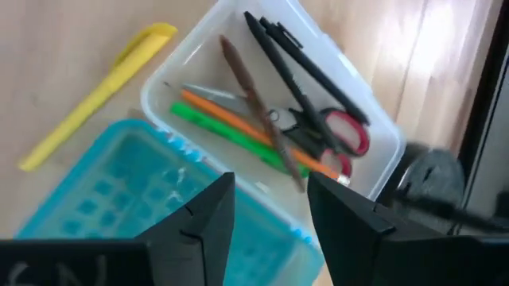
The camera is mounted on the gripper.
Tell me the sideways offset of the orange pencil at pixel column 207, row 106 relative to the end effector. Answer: For the orange pencil at pixel column 207, row 106: 4.6 cm to the left.
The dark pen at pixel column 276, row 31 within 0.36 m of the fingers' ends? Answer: Yep.
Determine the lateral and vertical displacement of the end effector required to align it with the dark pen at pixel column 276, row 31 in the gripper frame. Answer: Aligning the claw with the dark pen at pixel column 276, row 31 in the gripper frame takes 0.8 cm to the right and 6.7 cm up.
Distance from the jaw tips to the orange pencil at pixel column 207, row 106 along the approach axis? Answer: The orange pencil at pixel column 207, row 106: 10.2 cm.
